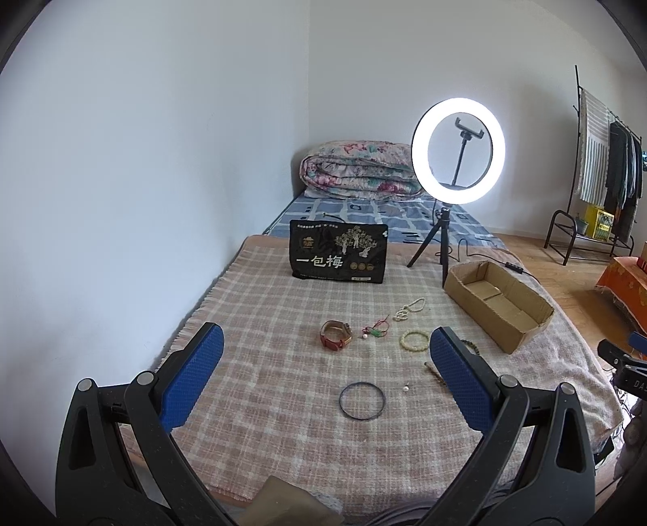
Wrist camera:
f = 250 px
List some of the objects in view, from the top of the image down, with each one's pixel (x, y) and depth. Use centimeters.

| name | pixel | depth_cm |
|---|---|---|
| ring light | [424, 130] | 44.6 |
| floral quilt | [379, 171] | 131.2 |
| black snack bag | [320, 249] | 61.1 |
| cardboard box | [510, 312] | 47.2 |
| red watch | [345, 329] | 45.1 |
| red string bracelet | [373, 330] | 46.9 |

